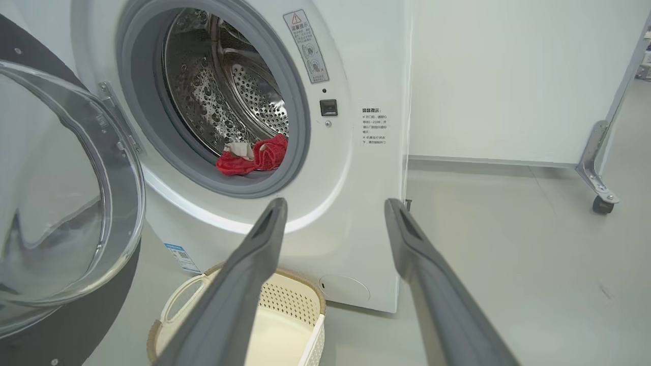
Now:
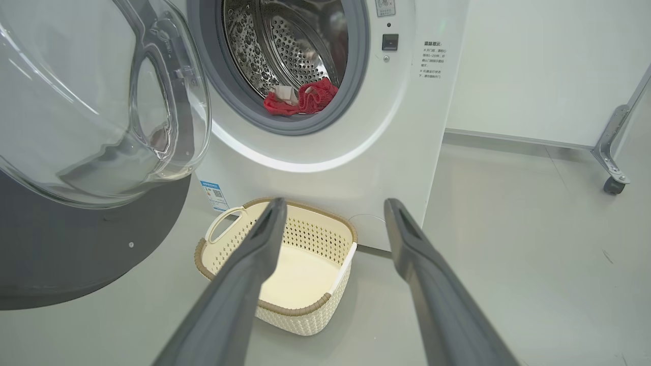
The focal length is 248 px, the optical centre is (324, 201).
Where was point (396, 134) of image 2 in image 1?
[352, 198]
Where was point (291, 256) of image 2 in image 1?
[264, 319]
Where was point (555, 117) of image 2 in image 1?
[533, 137]
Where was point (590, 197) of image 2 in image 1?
[580, 219]
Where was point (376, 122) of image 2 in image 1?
[330, 184]
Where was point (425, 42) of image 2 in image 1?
[363, 110]
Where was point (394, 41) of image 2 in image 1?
[333, 106]
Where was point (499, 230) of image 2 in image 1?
[486, 268]
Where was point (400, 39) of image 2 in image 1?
[339, 105]
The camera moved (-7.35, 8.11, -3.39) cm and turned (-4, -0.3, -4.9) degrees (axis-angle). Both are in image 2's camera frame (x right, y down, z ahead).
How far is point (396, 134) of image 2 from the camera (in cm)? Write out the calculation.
In image 1: (352, 198)
Lens distortion: small
Without the rotation = (352, 198) rotated by (4, 0.3, 4.9) degrees = (354, 183)
Parallax in y = 183 - 134 = 49 px
Pixels from centre = 183 - 201 = -18 px
Depth = (focal length * move down - pixels from centre * move ahead) / parallax = (248 * 8.11 - (-18) * (-3.39)) / 49 = (2011.28 - 61.02) / 49 = 1950.26 / 49 = 39.8 cm
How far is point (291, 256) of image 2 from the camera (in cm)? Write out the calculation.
In image 1: (264, 319)
Lens distortion: small
Without the rotation = (264, 319) rotated by (4, 0.3, 4.9) degrees = (258, 293)
Parallax in y = 293 - 256 = 37 px
Pixels from centre = 293 - 201 = 92 px
Depth = (focal length * move down - pixels from centre * move ahead) / parallax = (248 * 8.11 - 92 * (-3.39)) / 37 = (2011.28 - (-311.88)) / 37 = 2323.16 / 37 = 62.8 cm
